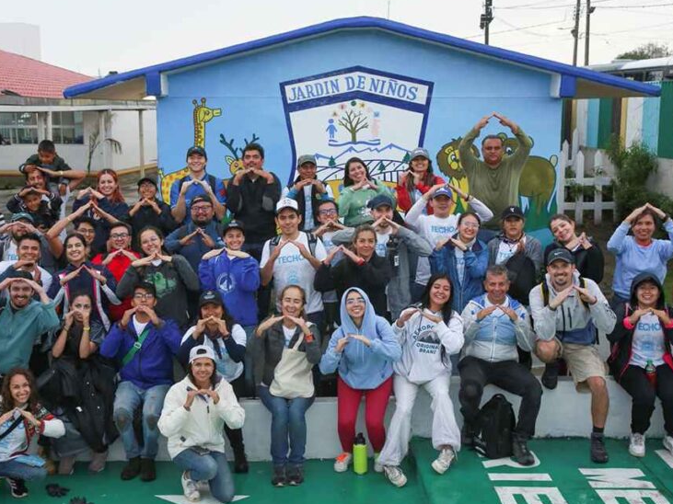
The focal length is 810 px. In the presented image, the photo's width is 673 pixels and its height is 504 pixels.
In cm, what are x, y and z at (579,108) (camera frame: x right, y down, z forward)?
(595, -351, 2034)

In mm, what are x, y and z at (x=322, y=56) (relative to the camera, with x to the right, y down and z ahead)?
(-160, -2233, 9293)

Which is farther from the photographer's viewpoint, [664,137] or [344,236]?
[664,137]

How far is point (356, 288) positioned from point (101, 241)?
250 cm

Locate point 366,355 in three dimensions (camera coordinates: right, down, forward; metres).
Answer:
(0.22, 0.75, 5.93)

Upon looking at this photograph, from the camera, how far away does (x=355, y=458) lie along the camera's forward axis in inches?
237

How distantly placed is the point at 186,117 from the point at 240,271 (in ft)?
11.7

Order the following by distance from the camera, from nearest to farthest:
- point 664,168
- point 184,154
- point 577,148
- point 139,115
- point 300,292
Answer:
point 300,292 → point 184,154 → point 664,168 → point 577,148 → point 139,115

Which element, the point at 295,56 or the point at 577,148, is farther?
the point at 577,148

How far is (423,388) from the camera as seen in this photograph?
6155 millimetres

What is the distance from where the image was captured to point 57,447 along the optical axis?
5.94 m

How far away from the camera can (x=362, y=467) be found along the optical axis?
601cm

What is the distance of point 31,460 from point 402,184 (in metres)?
3.99

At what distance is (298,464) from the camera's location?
5951 millimetres

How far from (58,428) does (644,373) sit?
14.0 feet

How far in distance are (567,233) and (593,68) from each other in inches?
849

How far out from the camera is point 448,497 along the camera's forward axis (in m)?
5.50

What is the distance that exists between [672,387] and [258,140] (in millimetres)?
5176

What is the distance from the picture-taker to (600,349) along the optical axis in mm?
8251

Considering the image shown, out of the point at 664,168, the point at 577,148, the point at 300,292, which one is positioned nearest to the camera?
the point at 300,292

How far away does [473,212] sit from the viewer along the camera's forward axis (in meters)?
6.70

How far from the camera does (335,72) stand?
30.5ft

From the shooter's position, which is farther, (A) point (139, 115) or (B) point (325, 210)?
(A) point (139, 115)
